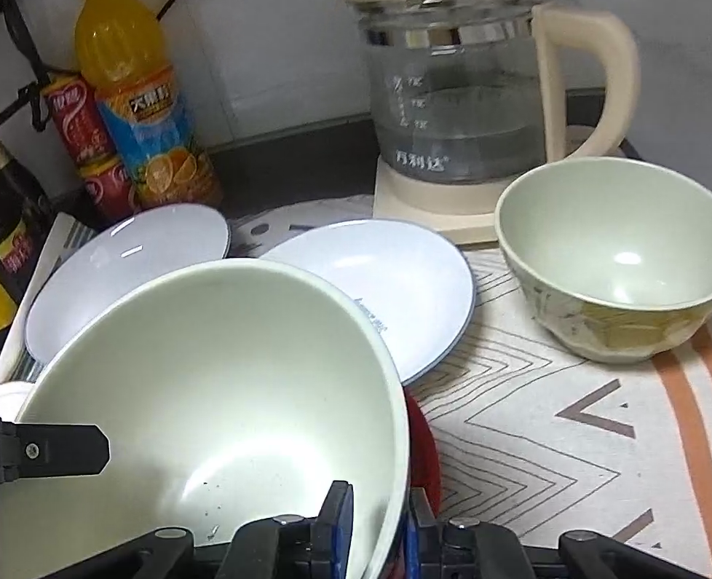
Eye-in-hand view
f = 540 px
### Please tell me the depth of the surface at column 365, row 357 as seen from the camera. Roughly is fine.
15cm

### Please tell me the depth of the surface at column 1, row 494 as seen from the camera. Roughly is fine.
14cm

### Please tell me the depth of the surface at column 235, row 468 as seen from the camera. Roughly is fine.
20cm

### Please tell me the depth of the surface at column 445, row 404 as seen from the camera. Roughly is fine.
31cm

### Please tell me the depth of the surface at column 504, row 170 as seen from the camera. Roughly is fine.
38cm

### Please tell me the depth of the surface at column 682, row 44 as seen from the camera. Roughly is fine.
48cm

